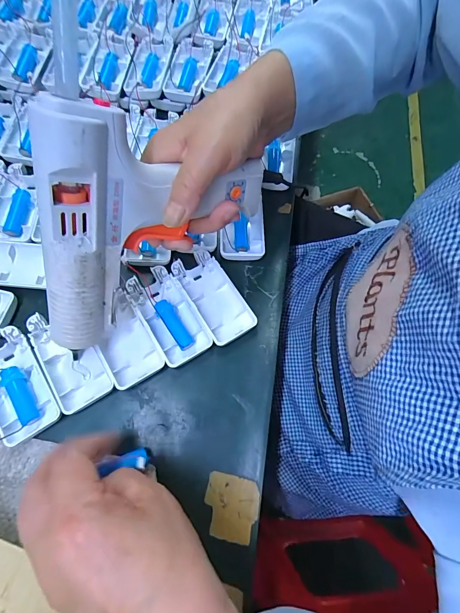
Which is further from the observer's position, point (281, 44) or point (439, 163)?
point (439, 163)

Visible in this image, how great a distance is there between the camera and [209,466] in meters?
0.257

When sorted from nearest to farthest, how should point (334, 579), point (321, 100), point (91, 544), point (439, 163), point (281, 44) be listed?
1. point (91, 544)
2. point (281, 44)
3. point (321, 100)
4. point (334, 579)
5. point (439, 163)

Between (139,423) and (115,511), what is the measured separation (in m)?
0.104

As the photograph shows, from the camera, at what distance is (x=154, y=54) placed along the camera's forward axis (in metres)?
0.374

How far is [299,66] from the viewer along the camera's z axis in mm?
225

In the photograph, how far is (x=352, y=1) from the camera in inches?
9.28

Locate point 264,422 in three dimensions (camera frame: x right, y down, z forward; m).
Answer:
(0.029, 0.099, 0.267)

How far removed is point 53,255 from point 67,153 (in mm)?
65

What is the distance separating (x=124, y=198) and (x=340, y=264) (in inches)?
10.79

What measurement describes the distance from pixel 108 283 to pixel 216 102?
5.80 inches

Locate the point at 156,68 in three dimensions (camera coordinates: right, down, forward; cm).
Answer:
(-8.7, -28.1, 37.2)

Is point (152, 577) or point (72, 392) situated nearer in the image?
point (152, 577)

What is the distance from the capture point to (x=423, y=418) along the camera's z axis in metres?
0.184

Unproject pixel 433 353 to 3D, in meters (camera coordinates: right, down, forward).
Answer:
(0.119, 0.027, 0.184)

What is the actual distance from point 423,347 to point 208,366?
0.164 m

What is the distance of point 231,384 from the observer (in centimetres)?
27.7

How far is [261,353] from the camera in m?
0.289

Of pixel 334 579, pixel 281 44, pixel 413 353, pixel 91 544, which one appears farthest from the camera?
pixel 334 579

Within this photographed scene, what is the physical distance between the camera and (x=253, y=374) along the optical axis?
11.11 inches

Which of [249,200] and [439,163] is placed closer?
[249,200]

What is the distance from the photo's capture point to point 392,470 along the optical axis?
19.7 cm

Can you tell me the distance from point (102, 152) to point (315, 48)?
0.568 feet
